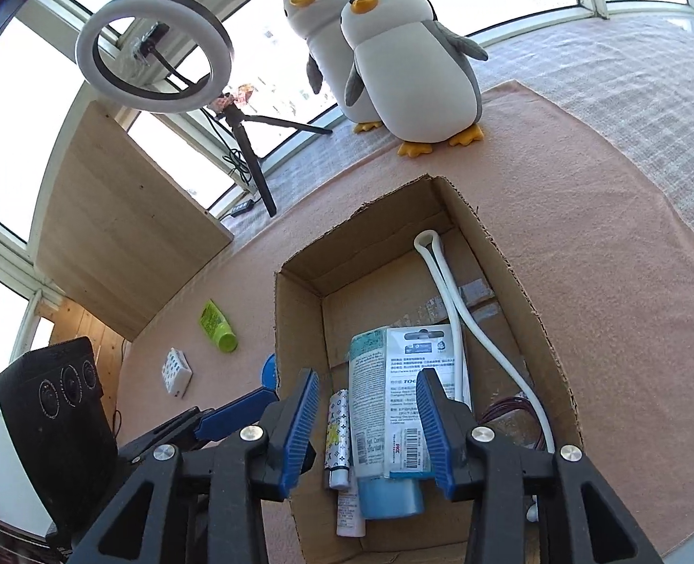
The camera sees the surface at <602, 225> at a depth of 7 inches.
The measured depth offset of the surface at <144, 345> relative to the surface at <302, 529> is 19 inches.
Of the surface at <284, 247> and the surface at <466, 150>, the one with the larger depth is the surface at <284, 247>.
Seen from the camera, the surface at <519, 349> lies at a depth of 7 inches.
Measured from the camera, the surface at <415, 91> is 10 inches away.
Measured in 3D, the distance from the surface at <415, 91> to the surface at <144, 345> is 31 inches.
